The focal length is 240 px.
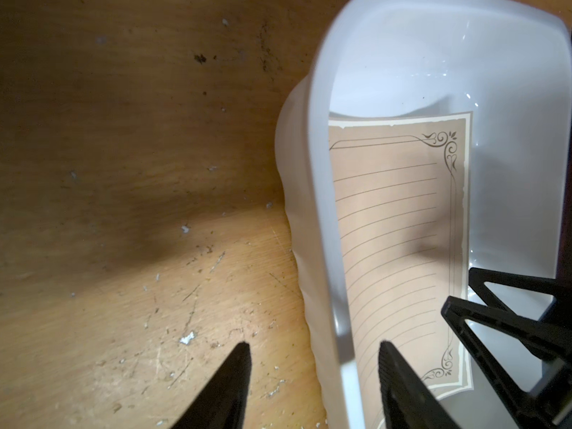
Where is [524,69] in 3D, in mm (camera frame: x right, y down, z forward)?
(166, -95, 152)

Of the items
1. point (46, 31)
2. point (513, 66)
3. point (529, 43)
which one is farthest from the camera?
point (513, 66)

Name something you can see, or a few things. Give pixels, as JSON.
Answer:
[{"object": "shallow white plastic storage box", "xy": [320, 186]}]

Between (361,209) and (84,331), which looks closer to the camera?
(84,331)

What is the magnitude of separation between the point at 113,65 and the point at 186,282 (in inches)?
3.79

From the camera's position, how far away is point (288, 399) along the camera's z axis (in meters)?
0.172

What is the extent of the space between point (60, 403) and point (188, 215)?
93 mm

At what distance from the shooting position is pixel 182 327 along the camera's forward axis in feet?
0.439

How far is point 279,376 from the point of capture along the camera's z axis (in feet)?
0.544

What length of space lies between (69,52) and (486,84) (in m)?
0.247

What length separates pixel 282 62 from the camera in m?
0.138

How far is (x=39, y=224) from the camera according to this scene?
0.105 metres

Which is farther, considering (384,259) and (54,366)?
(384,259)

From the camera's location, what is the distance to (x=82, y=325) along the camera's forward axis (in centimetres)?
11.5

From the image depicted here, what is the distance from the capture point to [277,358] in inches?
6.42

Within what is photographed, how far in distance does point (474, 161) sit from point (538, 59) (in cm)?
7.9

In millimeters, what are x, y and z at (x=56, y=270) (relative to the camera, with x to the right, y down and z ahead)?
(-94, 22, 109)

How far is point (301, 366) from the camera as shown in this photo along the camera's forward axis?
0.173 metres
